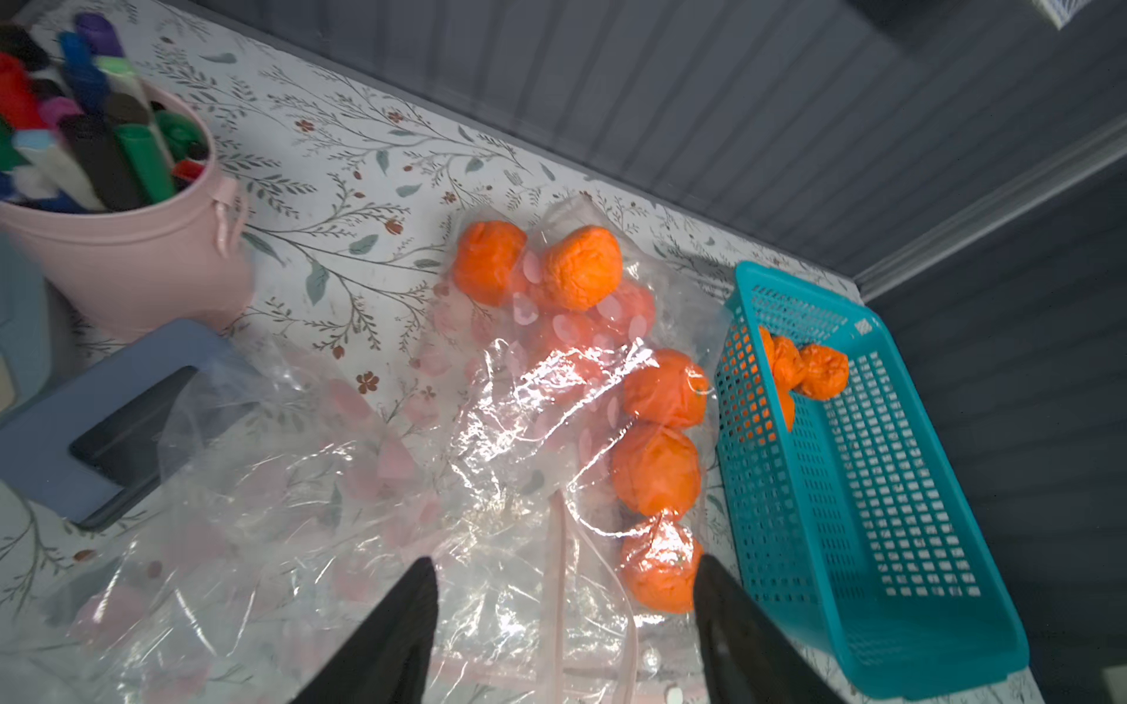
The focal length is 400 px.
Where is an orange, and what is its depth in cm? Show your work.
Location: (584, 260)
Edge pixels: (548, 293), (618, 244)
Size in pixels = sqrt((618 - 548)^2 + (293 - 244)^2) = 85 px
Physical size ≈ 6.4 cm
Distance from the camera = focal length * physical size / size in pixels = 400 * 6.4 / 85 = 30.1 cm
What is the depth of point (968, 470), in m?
0.64
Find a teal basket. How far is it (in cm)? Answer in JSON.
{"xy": [866, 565], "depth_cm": 45.5}
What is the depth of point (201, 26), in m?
0.38
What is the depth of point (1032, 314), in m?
0.61
